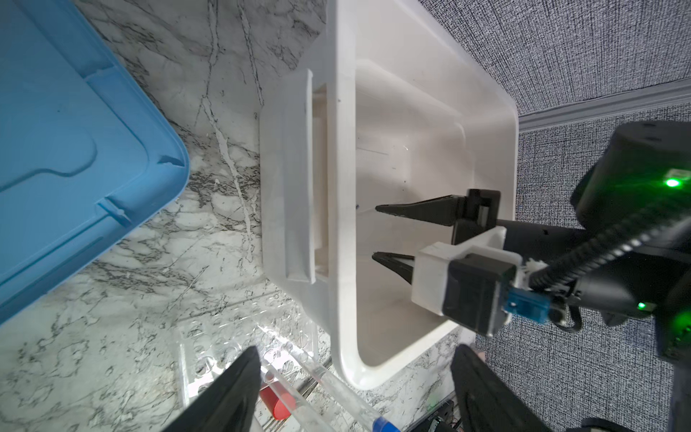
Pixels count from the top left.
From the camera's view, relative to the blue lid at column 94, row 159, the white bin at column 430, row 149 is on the right.
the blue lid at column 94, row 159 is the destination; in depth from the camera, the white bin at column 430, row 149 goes closer
